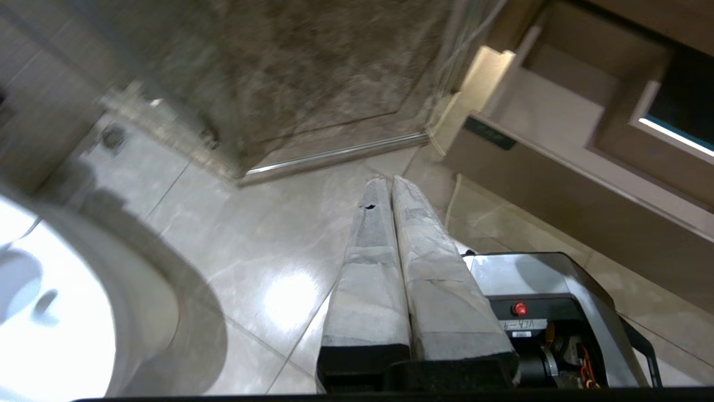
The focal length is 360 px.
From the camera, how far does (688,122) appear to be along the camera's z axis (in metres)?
0.559

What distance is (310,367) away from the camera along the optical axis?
63.3 cm

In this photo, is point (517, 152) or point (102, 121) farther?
point (102, 121)

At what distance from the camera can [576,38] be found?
551 millimetres

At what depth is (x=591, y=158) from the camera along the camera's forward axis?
0.539 m

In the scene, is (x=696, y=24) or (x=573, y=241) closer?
(x=696, y=24)

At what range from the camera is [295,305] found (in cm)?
66.1

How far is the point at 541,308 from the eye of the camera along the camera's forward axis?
481 millimetres

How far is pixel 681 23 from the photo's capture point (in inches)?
17.57

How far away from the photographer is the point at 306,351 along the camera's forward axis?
63.8cm

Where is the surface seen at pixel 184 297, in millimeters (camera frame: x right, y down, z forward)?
(-314, 172, 669)

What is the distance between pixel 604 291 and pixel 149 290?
2.260 ft

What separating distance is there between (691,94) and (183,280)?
0.892 m

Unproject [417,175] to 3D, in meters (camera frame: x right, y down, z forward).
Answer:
(0.126, -0.060, 0.736)

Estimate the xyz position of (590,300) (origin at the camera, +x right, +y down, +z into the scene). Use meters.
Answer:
(0.310, 0.127, 0.475)

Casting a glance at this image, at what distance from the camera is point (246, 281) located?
2.213 feet

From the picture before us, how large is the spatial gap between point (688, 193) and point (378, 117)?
528mm

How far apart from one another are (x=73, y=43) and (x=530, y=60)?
0.788 m

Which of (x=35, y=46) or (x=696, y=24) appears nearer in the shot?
(x=696, y=24)

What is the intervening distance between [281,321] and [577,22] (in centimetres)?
67.2

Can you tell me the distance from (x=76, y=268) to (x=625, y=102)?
0.755 meters
